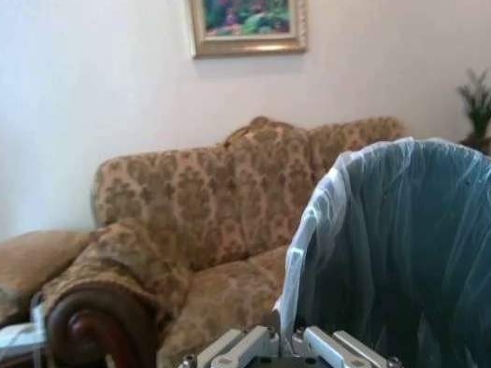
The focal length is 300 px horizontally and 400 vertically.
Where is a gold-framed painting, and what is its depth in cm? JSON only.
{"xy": [229, 24], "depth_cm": 193.1}
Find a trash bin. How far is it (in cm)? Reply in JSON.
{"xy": [425, 251], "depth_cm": 27.8}
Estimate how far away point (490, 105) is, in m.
2.496
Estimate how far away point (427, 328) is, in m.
0.288
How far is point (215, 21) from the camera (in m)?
1.896
